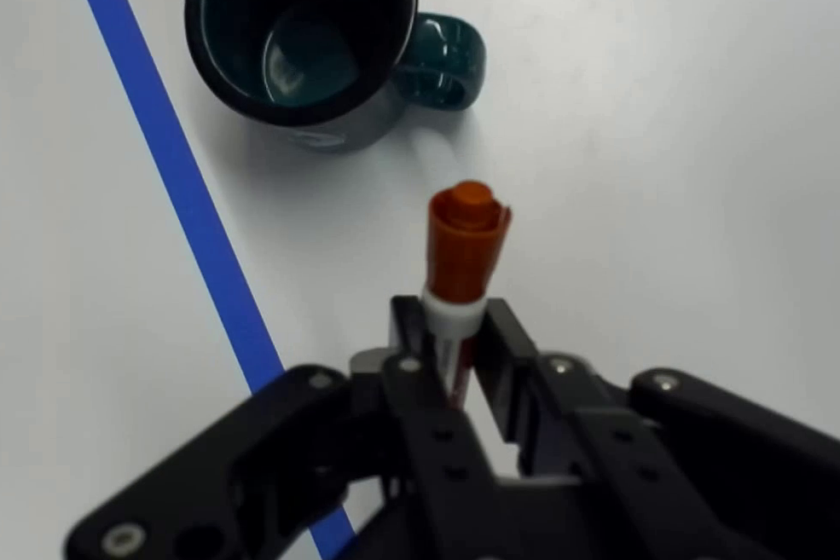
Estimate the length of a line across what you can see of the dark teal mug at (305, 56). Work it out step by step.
True span: about 13.0 cm
Opposite edges: (192, 56), (484, 56)
Span in the image = 484 - 192 = 292 px
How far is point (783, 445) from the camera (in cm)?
10.1
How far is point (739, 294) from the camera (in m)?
0.32
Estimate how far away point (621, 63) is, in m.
0.33
